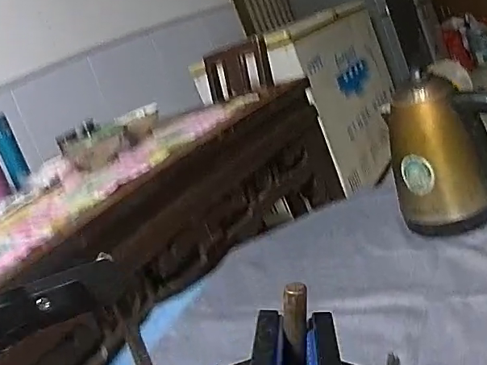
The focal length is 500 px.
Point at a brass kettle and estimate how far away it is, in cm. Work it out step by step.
Position in the image: (451, 184)
Endpoints: (453, 85), (466, 230)
Size in the image = √((466 - 453)² + (230 - 85)²) = 146 px
Physical size ≈ 20.2 cm
Depth = focal length × physical size / size in the image = 500 × 20.2 / 146 = 69.2 cm
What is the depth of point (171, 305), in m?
0.78
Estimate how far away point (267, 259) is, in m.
0.82
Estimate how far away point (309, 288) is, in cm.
69.5
